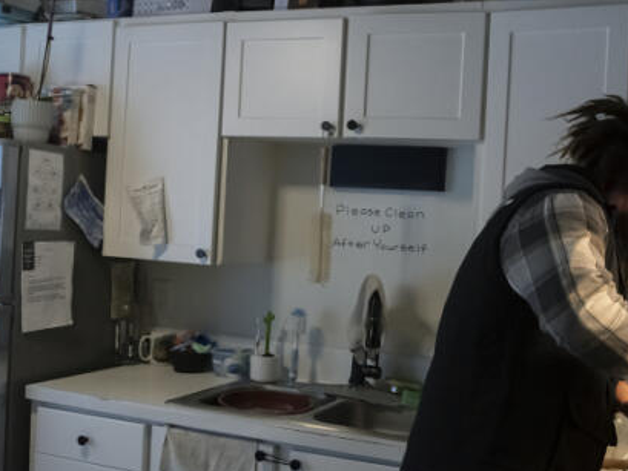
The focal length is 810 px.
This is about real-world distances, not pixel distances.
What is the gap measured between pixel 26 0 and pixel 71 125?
0.93m

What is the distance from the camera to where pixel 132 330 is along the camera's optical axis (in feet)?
10.6

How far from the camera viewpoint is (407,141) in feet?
8.59

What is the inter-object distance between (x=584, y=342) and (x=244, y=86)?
1.66 meters

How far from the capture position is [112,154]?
2948 mm

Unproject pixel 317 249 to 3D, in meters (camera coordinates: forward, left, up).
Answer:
(2.93, -0.01, -0.05)

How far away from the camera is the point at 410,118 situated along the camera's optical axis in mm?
2454

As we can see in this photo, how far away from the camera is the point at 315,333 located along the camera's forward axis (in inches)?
117

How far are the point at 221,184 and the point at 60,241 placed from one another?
0.59 m

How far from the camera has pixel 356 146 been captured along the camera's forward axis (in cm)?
286

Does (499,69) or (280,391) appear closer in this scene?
(499,69)

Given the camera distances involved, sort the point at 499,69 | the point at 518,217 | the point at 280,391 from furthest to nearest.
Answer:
1. the point at 280,391
2. the point at 499,69
3. the point at 518,217

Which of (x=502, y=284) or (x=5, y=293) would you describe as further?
(x=5, y=293)

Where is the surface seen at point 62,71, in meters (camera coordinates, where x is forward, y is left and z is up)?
(3.05, 0.92, 0.61)

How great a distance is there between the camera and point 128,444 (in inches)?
101

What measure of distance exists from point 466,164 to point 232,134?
79 cm

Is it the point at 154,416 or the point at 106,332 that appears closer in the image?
the point at 154,416

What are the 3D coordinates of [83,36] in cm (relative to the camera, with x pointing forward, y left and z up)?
(301, 84, 73)

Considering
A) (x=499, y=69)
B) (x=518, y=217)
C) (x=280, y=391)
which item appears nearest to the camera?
(x=518, y=217)

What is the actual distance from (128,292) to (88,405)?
0.62 m

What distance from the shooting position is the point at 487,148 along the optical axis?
234 cm

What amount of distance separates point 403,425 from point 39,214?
54.6 inches

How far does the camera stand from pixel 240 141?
283 cm
